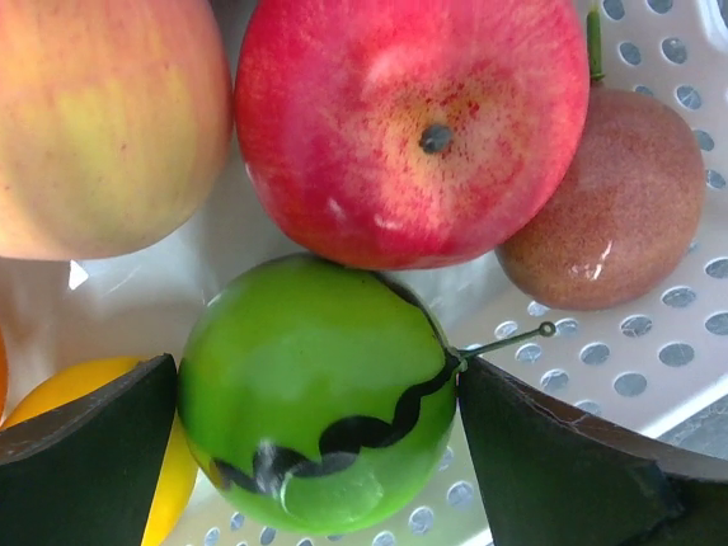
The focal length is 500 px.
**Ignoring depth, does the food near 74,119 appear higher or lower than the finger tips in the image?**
higher

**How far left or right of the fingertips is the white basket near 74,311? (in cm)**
left 8.7 cm

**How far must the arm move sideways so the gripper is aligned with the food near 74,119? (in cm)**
left 4.1 cm

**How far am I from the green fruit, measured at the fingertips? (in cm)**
about 3.3 cm

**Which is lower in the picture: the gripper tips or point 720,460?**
point 720,460

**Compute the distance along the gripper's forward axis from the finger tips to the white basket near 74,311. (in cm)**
about 3.0 cm

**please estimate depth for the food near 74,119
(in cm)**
about 8.5 cm

